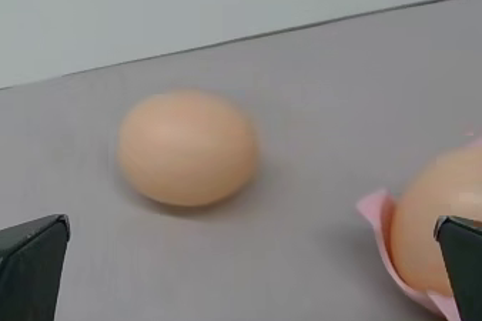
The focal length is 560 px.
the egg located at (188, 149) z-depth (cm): 19.1
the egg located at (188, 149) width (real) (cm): 5.0
